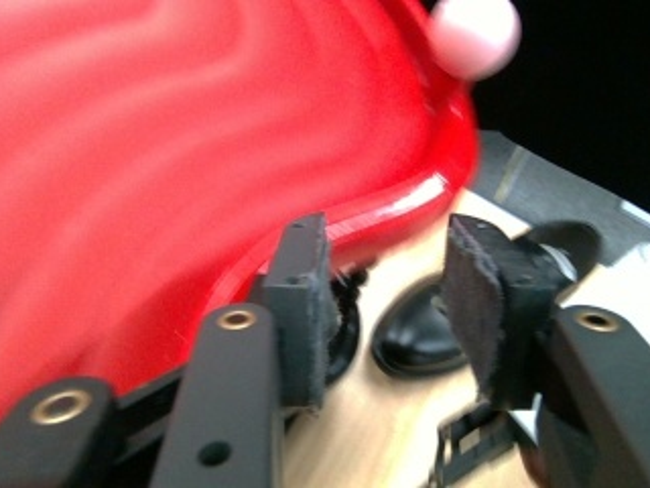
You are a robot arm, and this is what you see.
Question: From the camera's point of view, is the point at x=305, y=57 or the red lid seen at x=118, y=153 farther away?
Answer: the point at x=305, y=57

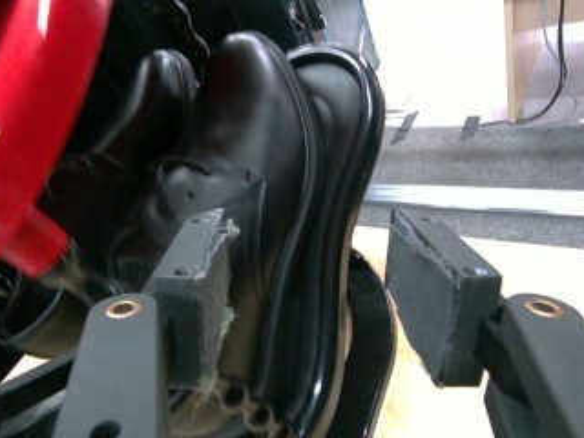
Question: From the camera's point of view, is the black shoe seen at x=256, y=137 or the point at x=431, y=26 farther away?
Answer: the point at x=431, y=26

